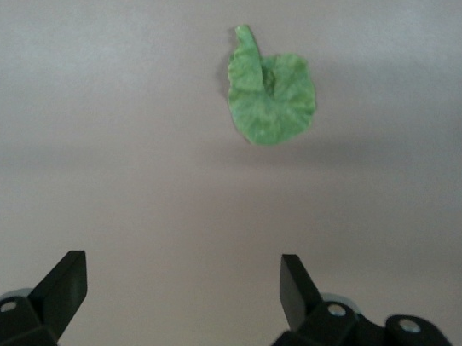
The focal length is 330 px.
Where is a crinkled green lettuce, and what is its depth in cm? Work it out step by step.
Location: (271, 92)
Edge pixels: (230, 85), (311, 83)
Size in the image = √((311 − 230)² + (85 − 83)²) = 81 px
Real size ≈ 10.0 cm
Depth = focal length × real size ÷ size in the image = 330 × 10.0 ÷ 81 = 40.7 cm
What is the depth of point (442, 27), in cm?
38.4
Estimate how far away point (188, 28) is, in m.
0.393
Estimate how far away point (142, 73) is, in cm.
40.7
